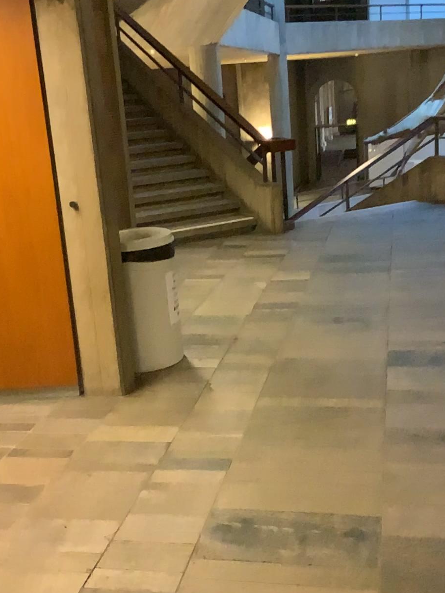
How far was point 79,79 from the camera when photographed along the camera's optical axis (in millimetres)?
3577

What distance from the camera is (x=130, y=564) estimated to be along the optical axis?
2.55 metres

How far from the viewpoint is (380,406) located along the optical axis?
3.57 m

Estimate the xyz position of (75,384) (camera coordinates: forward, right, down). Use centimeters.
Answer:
(400, -75, 45)

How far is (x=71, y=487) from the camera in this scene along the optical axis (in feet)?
10.1

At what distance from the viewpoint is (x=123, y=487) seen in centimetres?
304

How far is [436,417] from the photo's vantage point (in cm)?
340

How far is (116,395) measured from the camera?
3949mm

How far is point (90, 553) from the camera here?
8.61 feet

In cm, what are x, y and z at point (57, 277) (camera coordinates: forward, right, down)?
(386, -82, -9)

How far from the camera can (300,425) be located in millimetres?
3448

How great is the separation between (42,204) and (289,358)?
1.54 meters

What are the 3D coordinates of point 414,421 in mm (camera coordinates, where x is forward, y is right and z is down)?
(3389, 827, 537)
